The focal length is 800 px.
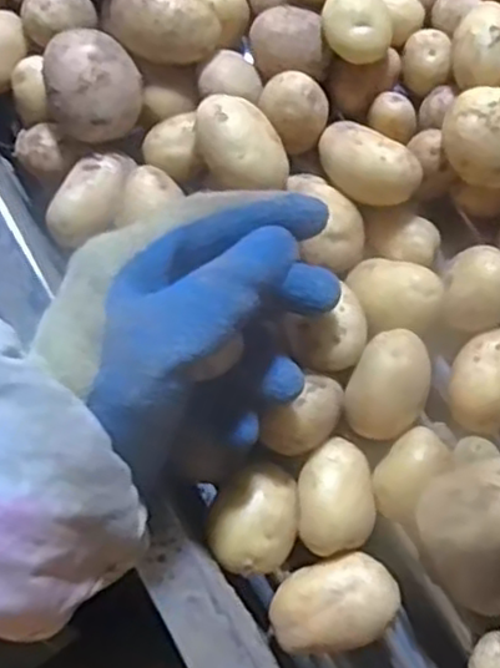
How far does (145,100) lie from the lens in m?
0.419

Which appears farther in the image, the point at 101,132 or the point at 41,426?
the point at 101,132

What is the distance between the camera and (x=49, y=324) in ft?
1.064

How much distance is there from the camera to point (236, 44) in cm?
43.9

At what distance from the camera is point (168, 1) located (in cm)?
39.5

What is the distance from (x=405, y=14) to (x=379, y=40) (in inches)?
1.52

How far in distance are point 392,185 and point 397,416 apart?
114mm

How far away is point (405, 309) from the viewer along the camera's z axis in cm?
38.7

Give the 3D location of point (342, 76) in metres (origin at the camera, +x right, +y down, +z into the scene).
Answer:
(0.049, -0.137, 0.415)

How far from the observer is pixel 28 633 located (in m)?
0.306

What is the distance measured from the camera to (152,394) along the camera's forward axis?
0.970ft

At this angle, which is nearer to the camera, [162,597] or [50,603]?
[50,603]

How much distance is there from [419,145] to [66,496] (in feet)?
0.787

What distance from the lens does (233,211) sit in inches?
13.08

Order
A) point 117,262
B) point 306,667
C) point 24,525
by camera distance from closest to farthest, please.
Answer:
point 24,525, point 117,262, point 306,667

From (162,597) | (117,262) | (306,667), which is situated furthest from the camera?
(306,667)

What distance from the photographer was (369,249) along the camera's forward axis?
413 millimetres

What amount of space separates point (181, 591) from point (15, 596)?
0.086 m

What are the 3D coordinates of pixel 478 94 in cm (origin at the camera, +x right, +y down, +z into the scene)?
(11.0, -11.6, 37.0)

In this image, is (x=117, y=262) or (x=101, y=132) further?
(x=101, y=132)

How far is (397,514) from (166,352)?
0.507 feet

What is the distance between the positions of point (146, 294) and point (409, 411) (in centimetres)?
14.6

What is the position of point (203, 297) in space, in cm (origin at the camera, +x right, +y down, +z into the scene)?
(-1.7, -1.4, 30.5)
